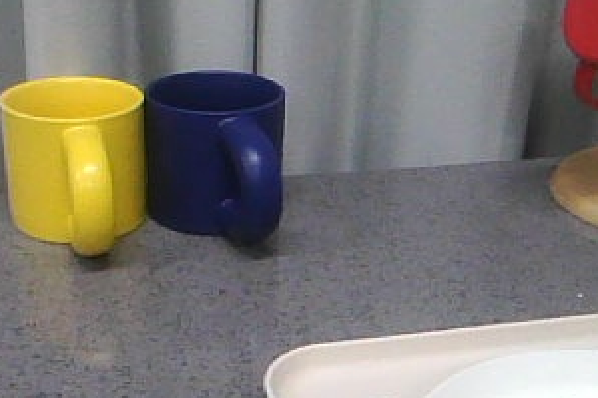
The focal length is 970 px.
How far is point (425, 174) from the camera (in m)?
0.700
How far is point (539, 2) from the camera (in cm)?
66.5
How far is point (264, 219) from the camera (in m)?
0.565
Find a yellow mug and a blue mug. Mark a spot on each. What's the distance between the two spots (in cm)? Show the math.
Yellow mug: pixel (70, 128), depth: about 56.2 cm
Blue mug: pixel (212, 122), depth: about 57.1 cm
Offset across the image: about 8.1 cm
Depth offset = 57.1 - 56.2 = 0.9 cm
Distance = sqrt(offset across the image^2 + depth offset^2) = sqrt(8.1^2 + 0.9^2) = 8.1 cm
